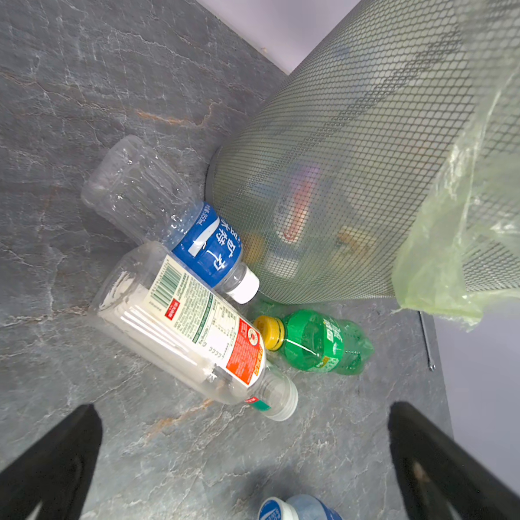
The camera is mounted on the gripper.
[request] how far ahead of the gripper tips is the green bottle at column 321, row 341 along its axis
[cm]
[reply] ~17 centimeters.
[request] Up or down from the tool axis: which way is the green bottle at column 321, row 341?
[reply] Down.
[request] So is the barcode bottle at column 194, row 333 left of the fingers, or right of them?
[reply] Left.
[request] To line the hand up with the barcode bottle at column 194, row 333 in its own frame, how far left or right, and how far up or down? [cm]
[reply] Left 3 centimeters, down 4 centimeters.
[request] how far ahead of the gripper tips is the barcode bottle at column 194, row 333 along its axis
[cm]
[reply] ~9 centimeters.
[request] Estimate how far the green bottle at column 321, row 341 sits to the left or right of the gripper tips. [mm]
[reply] Right 88 millimeters.
